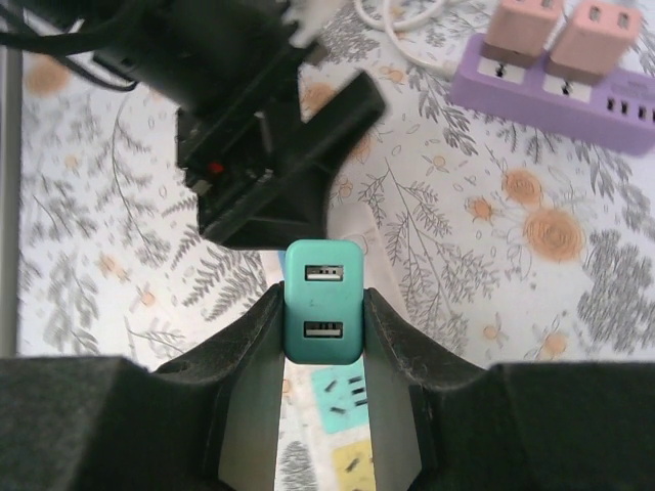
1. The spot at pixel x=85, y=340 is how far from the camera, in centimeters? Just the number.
27
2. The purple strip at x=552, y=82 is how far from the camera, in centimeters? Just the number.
30
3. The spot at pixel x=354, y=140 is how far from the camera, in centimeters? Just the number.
16
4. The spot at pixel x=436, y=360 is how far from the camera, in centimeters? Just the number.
8
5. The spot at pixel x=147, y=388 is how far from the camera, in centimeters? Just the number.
3
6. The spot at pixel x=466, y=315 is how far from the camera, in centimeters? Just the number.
27
